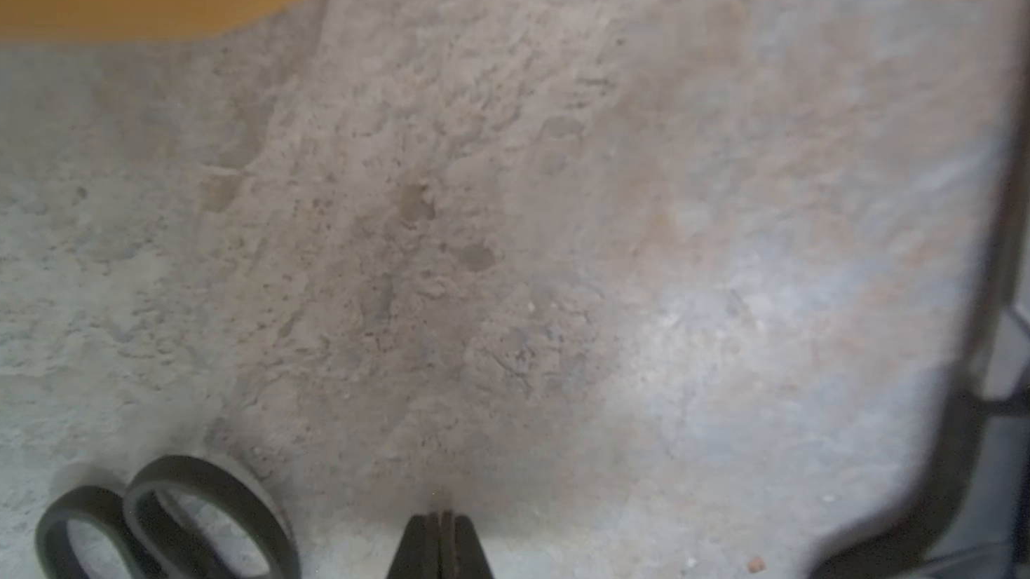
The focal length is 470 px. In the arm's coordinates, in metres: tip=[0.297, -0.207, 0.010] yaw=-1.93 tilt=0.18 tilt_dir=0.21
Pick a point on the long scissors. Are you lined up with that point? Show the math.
Long scissors: at (173, 562)
Spot straight below the gripper: (446, 522)
Offset right in the image ≈ -0.058 m
Offset up in the image ≈ -0.012 m
Image right, in the arm's axes = (cos(yaw), sin(yaw)) = (cos(-1.93), sin(-1.93)) = (-0.352, -0.936)
Image up, in the arm's axes = (-sin(yaw), cos(yaw)) = (0.936, -0.352)
Move = offset right * image right + offset up * image up = -0.058 * (-0.352, -0.936) + (-0.012) * (0.936, -0.352) = (0.009, 0.059) m
New position = tip + move = (0.297, -0.207) + (0.009, 0.059) = (0.306, -0.148) m
Length of the move = sqrt(0.009^2 + 0.059^2) = 0.060 m
Lined up (within 0.02 m)? 0.060 >= 0.02, so no
